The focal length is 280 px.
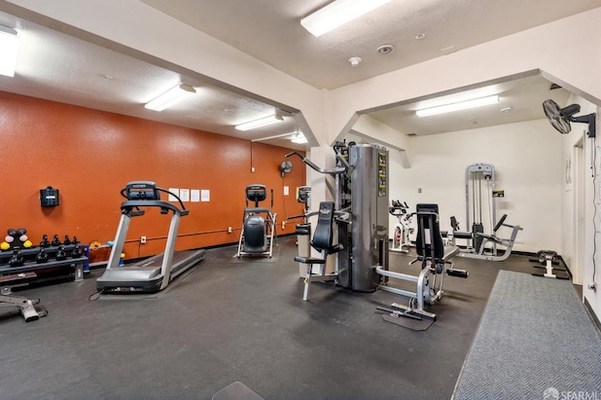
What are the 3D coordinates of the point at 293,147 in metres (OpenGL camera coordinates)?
(-0.25, 1.72, -9.07)

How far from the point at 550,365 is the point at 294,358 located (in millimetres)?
1969

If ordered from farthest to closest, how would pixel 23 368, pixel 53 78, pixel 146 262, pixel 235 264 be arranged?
pixel 235 264
pixel 146 262
pixel 53 78
pixel 23 368

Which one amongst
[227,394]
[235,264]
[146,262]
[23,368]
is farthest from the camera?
[235,264]

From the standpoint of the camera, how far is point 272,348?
240 centimetres

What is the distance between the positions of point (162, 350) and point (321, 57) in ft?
11.2

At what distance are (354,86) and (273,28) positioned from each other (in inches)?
66.9

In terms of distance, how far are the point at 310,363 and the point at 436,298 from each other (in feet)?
6.68

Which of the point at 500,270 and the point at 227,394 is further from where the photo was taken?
the point at 500,270

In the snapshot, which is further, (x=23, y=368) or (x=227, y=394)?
(x=23, y=368)

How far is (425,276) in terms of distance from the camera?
10.5ft

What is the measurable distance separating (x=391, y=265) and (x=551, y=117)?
332 cm

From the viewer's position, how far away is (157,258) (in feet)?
15.7

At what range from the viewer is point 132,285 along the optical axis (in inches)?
144

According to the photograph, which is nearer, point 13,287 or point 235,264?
point 13,287

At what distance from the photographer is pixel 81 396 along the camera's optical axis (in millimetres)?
1827

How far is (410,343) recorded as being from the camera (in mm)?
2498

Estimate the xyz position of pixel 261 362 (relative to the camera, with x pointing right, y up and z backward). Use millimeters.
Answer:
(-314, -1284, -2208)

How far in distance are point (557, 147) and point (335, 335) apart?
6.43 m

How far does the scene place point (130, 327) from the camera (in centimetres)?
281

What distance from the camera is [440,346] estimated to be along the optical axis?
243 cm

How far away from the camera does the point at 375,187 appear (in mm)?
3927

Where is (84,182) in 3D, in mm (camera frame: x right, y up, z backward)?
(-3870, 315, -4919)
